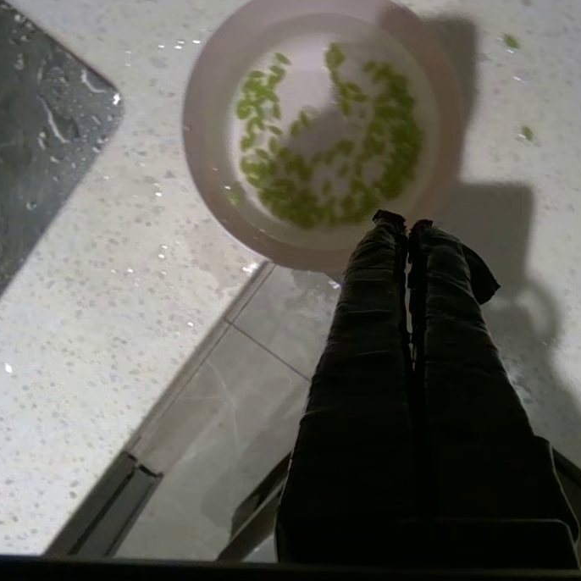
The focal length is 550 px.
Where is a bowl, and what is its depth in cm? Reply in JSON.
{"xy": [312, 19], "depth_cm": 26.3}
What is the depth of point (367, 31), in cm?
26.6
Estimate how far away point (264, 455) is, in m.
0.328
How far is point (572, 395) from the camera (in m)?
0.316
